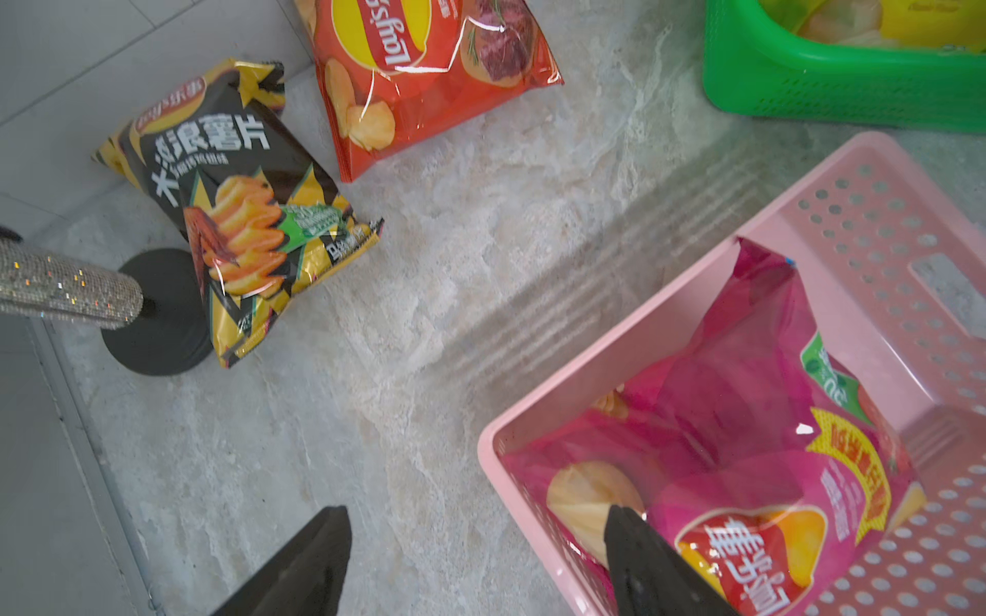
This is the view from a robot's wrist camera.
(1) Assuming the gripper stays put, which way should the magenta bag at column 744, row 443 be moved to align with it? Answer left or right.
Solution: left
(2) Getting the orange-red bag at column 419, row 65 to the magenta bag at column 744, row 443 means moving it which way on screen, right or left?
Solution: right
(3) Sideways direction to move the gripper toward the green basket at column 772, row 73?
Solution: right
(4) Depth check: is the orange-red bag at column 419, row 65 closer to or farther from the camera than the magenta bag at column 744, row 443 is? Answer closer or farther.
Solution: farther
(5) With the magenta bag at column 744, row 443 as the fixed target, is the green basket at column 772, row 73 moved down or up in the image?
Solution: down
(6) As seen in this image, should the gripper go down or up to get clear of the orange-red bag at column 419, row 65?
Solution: down
